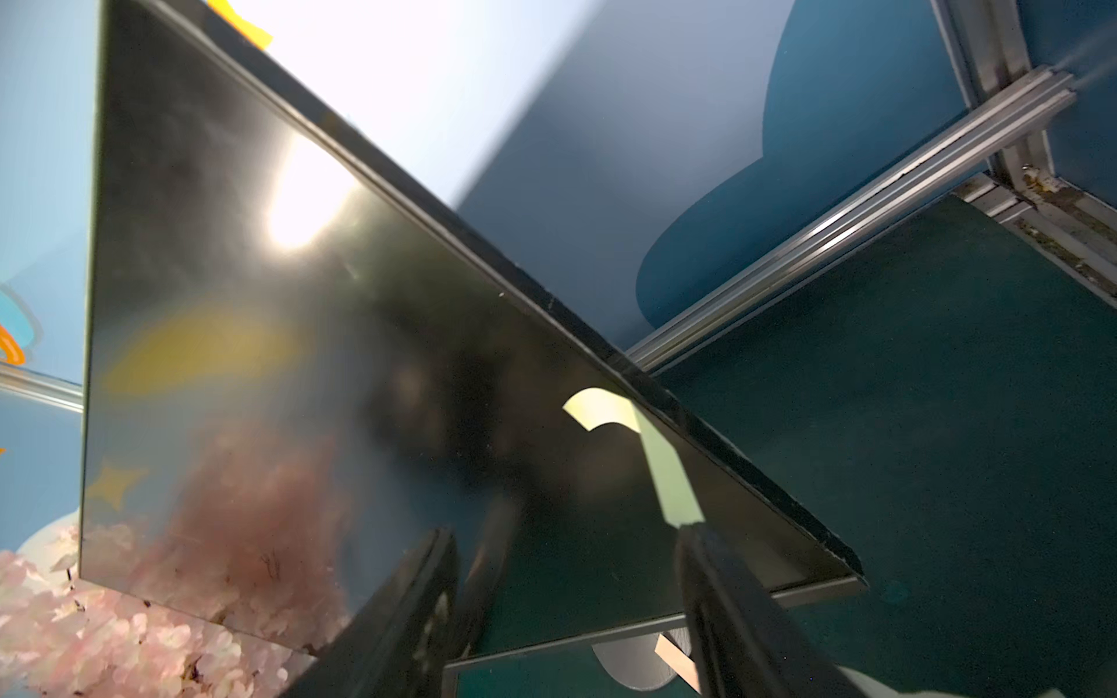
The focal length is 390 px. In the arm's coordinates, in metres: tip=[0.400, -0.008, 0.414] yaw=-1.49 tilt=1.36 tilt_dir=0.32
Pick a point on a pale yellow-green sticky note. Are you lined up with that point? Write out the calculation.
Pale yellow-green sticky note: at (595, 405)
Going straight down, the gripper lands at: (974, 691)
Error right in the picture ~ -0.005 m
Error up in the picture ~ 0.054 m
Picture right, in the arm's axes = (cos(yaw), sin(yaw)) = (cos(-1.49), sin(-1.49)) = (0.081, -0.997)
Picture up, in the arm's axes = (-sin(yaw), cos(yaw)) = (0.997, 0.081)
Move = error right * picture right + error up * picture up = -0.005 * (0.081, -0.997) + 0.054 * (0.997, 0.081) = (0.053, 0.009) m
New position = tip + move = (0.400, -0.008) + (0.053, 0.009) = (0.453, 0.001) m
Length of the move = sqrt(0.053**2 + 0.009**2) = 0.054 m
Lined up (within 0.02 m)? 0.054 >= 0.02, so no
